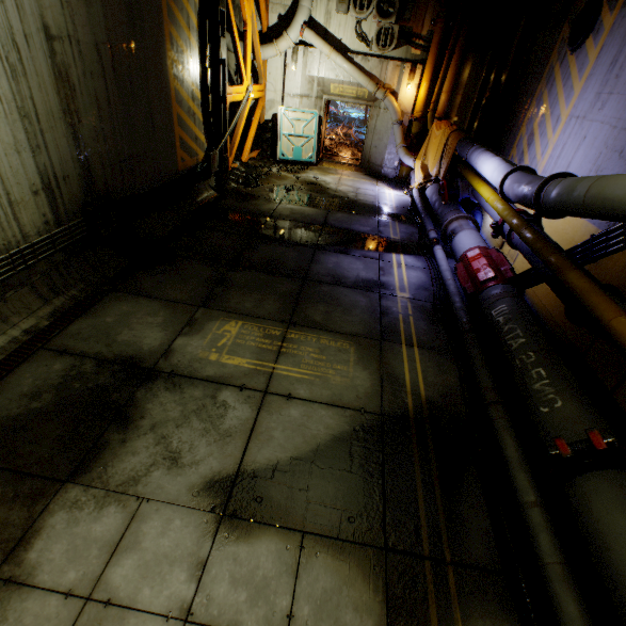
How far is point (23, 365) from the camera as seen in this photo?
4.24 metres

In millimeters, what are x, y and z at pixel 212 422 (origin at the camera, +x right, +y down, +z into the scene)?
(-1135, 1253, 3896)

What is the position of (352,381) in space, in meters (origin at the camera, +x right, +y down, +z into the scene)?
(0.55, 0.94, 4.68)

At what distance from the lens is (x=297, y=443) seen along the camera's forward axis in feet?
12.5

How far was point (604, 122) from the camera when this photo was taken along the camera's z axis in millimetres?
5583

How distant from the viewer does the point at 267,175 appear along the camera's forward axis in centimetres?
1269

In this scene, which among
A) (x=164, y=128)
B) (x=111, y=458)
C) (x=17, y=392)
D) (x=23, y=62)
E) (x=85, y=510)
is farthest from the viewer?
(x=164, y=128)

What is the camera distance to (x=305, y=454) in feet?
12.2

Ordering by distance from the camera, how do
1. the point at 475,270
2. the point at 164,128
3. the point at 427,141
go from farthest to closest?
the point at 427,141, the point at 164,128, the point at 475,270

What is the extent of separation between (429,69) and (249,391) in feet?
45.1

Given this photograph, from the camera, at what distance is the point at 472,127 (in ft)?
40.3

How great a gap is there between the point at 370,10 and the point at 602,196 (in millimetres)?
12365

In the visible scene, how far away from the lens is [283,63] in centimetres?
1354

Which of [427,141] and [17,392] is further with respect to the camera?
[427,141]

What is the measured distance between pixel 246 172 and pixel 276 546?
1220cm

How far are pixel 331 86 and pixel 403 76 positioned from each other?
9.28ft

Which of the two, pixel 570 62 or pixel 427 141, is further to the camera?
pixel 427 141

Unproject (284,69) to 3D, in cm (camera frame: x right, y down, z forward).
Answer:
(-113, -969, 1366)

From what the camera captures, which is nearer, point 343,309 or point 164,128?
point 343,309

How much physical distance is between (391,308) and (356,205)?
591 cm

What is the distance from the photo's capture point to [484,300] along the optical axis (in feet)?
19.4

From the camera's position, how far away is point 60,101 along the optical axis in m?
4.87

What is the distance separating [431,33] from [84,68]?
488 inches
